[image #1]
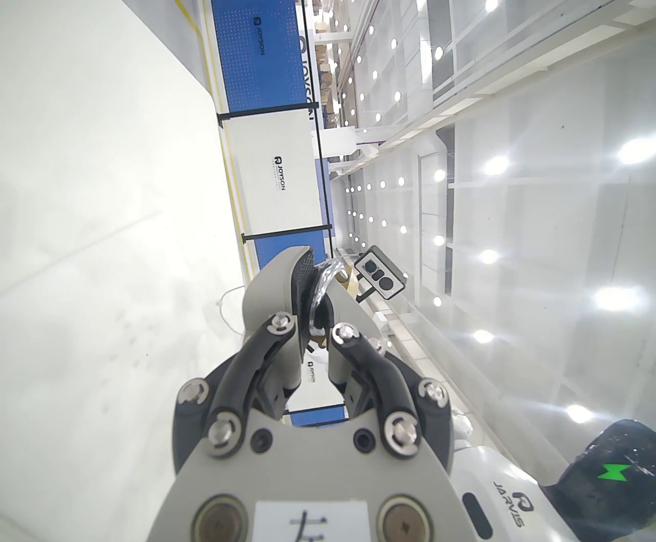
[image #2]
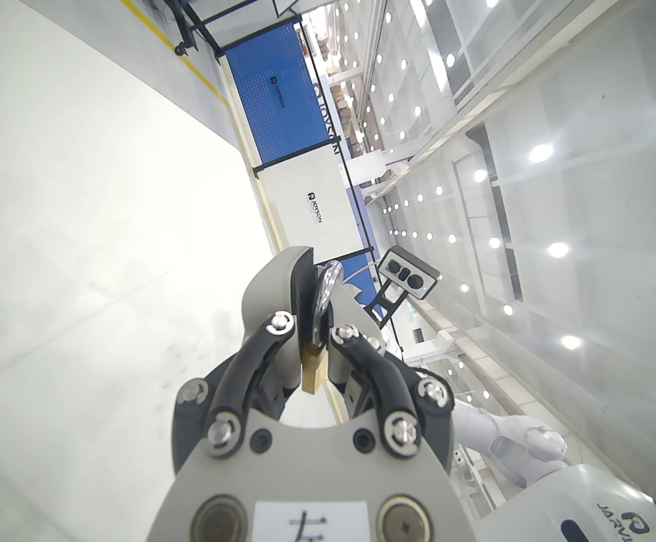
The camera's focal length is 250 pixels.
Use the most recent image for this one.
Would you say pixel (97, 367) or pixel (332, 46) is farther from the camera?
Looks like pixel (332, 46).
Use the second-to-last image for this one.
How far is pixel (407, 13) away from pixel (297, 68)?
approx 6.17 metres
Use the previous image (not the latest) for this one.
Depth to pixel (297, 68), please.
Close to 2.60 metres.
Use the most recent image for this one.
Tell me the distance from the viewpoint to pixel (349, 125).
Roughly 7.10 metres.
